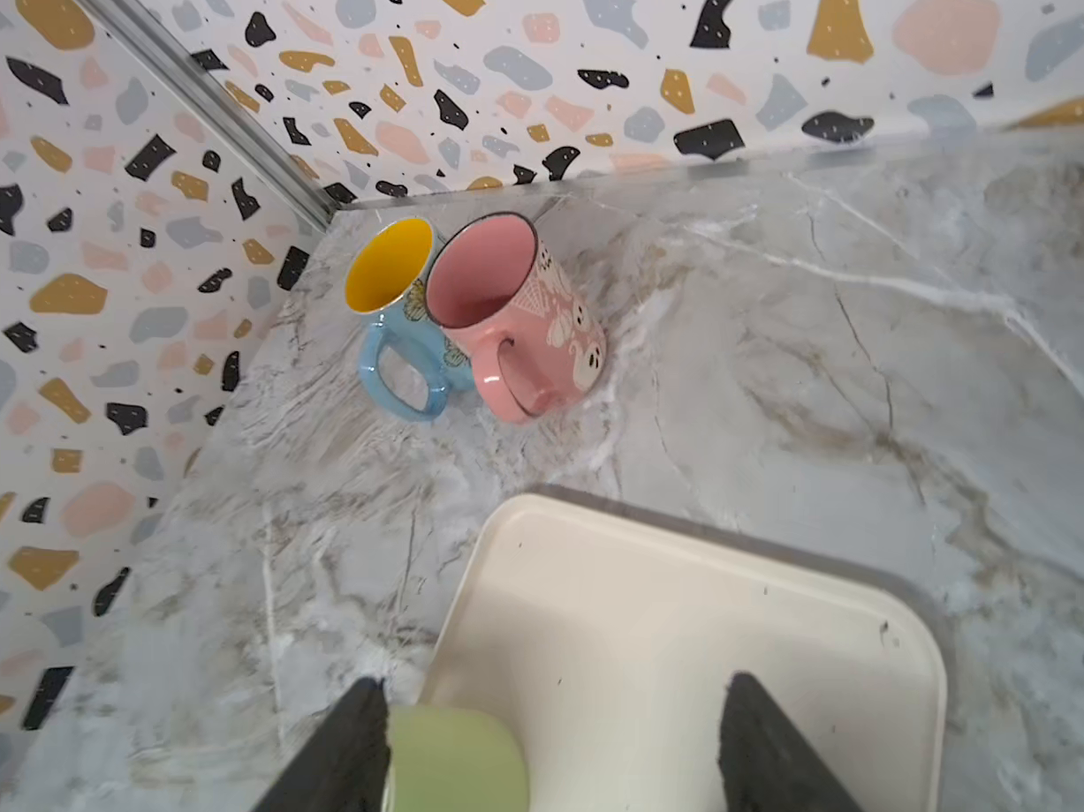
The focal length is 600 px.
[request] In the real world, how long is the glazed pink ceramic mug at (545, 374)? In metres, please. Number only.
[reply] 0.135
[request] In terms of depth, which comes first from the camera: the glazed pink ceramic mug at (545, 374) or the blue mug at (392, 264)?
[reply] glazed pink ceramic mug
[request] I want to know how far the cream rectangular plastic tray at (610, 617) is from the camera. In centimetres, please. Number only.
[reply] 35.1
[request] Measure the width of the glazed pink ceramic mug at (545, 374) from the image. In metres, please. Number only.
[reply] 0.078
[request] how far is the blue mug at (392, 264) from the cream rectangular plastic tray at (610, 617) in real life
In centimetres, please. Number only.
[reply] 29.2
